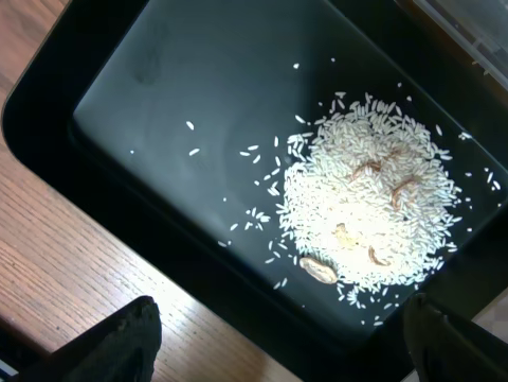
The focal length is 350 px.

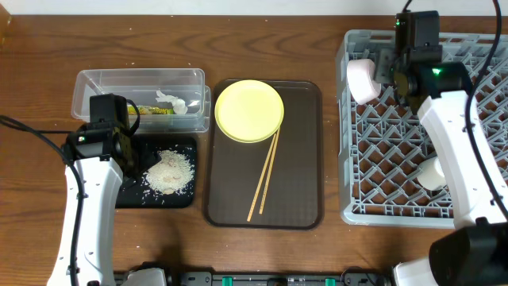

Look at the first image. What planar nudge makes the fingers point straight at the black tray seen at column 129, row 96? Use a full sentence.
To aim the arm at the black tray seen at column 129, row 96, jog it 9.3 centimetres to the left and 3.2 centimetres up.
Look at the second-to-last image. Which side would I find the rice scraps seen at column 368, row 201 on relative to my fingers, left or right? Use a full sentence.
In the photo, the rice scraps seen at column 368, row 201 is found to the right of the gripper.
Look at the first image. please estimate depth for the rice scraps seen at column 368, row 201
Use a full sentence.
From the lens, the rice scraps seen at column 368, row 201 is about 21.4 centimetres away.
